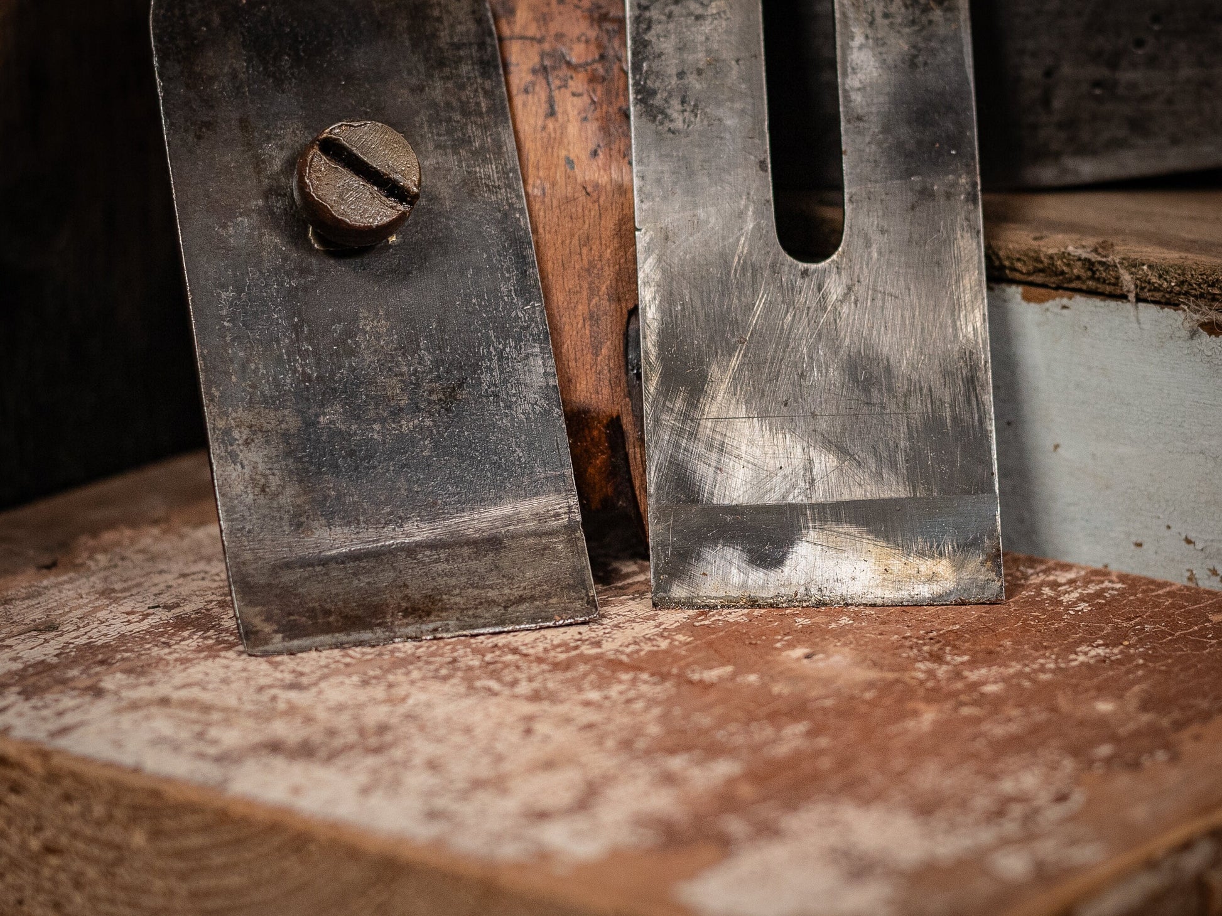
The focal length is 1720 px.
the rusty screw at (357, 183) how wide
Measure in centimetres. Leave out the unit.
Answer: 1.9
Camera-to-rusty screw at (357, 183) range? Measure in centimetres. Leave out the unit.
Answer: 25.3
